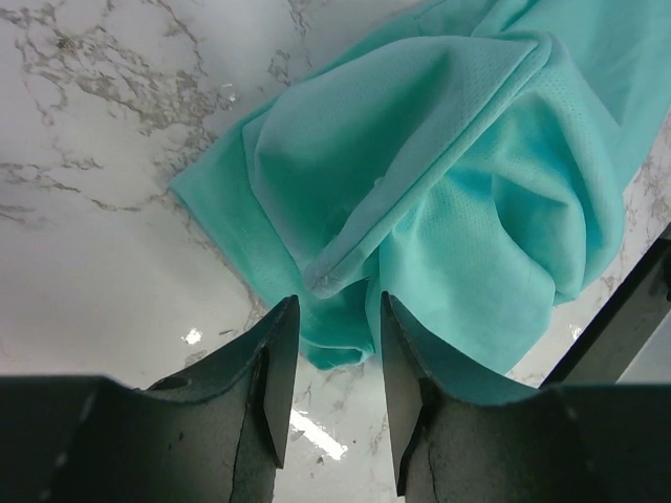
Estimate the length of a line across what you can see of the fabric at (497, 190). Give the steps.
Real span ≈ 16.7 cm
Endpoints: (371, 33), (579, 291)
Span in the image = √((579 − 371)² + (291 − 33)²) = 331 px
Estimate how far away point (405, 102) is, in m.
0.135
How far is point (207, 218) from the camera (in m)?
0.177
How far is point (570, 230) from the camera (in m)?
0.182
